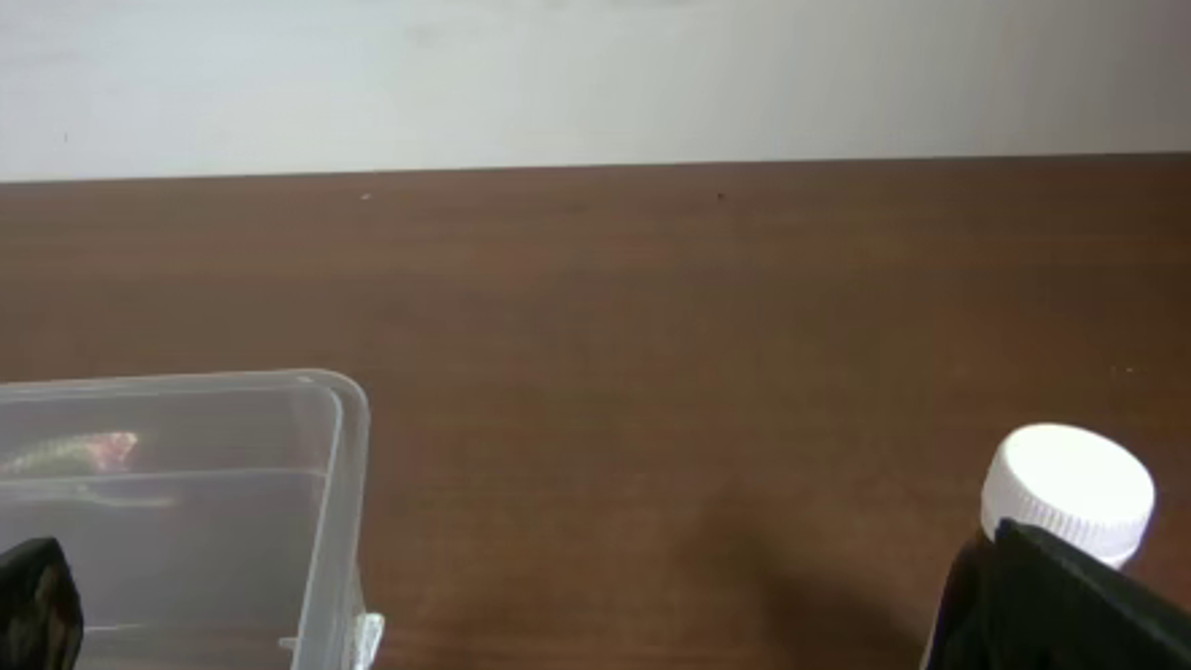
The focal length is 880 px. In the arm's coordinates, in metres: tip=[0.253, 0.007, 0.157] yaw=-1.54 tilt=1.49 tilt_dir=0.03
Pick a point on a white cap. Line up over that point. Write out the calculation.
White cap: at (1068, 485)
Where the gripper would land: below the picture
Offset right in the picture ≈ 0.118 m
Offset up in the picture ≈ 0.070 m
Picture right, in the arm's axes = (cos(yaw), sin(yaw)) = (cos(-1.54), sin(-1.54)) = (0.031, -1.000)
Picture up, in the arm's axes = (-sin(yaw), cos(yaw)) = (1.000, 0.031)
Move = offset right × picture right + offset up × picture up = 0.118 × (0.031, -1.000) + 0.070 × (1.000, 0.031) = (0.074, -0.116) m
Target = tip + move = (0.253, 0.007) + (0.074, -0.116) = (0.327, -0.109) m
Distance to move = √(0.074² + (-0.116)²) = 0.138 m
Already lined up (within 0.02 m)? 0.138 ≥ 0.02, so no
